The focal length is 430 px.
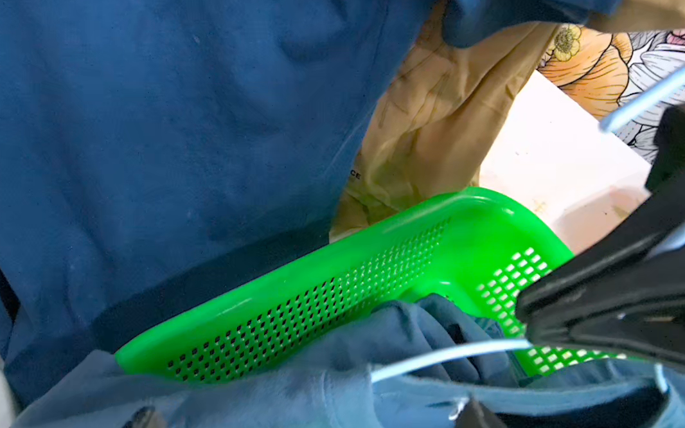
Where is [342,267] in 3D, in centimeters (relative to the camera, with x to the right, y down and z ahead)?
(-0.1, 3.5, 30.9)

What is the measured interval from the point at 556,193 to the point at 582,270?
466mm

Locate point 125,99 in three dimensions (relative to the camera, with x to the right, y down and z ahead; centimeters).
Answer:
(-12.5, -6.2, 23.8)

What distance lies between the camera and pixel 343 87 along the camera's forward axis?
0.833ft

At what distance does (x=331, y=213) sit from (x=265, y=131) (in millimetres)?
112

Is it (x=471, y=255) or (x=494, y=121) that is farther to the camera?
(x=471, y=255)

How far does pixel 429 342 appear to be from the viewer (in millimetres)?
339

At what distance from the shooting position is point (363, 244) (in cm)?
31.2

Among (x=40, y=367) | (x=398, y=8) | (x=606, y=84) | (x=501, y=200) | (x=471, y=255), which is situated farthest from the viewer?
(x=606, y=84)

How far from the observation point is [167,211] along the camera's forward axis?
0.976 feet

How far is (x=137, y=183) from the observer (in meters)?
0.272

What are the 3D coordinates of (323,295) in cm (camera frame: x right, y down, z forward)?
(-1.5, 5.5, 31.8)

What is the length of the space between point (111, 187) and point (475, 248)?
0.306 m

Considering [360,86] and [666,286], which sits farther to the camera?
[360,86]

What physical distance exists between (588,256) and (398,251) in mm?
204

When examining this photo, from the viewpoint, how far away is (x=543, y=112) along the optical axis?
673mm

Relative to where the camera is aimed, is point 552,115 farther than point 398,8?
Yes

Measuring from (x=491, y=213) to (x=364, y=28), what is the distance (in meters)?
0.214

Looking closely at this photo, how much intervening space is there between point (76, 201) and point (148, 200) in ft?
0.142

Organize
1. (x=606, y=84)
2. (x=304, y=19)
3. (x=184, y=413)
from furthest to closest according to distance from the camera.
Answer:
1. (x=606, y=84)
2. (x=304, y=19)
3. (x=184, y=413)

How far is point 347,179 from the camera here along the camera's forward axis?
0.347 meters

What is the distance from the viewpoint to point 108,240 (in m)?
0.277

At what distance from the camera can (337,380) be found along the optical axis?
180 mm
